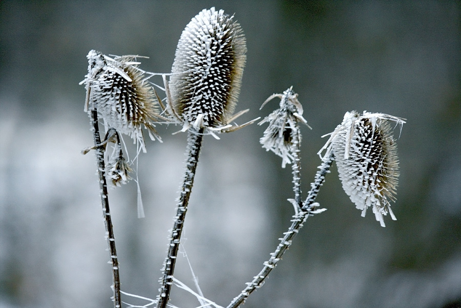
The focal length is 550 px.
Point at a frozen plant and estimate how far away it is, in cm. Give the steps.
Location: (367, 160)
Edges: (355, 111), (381, 225)
Span in the image = √((381 - 355)² + (225 - 111)²) = 117 px
Real span ≈ 6.4 cm
Distance from the camera = focal length × real span / span in the image = 550 × 6.4 / 117 = 30.1 cm
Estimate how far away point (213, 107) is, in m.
0.32
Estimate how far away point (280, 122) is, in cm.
34.4
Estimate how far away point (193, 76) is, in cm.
32.1
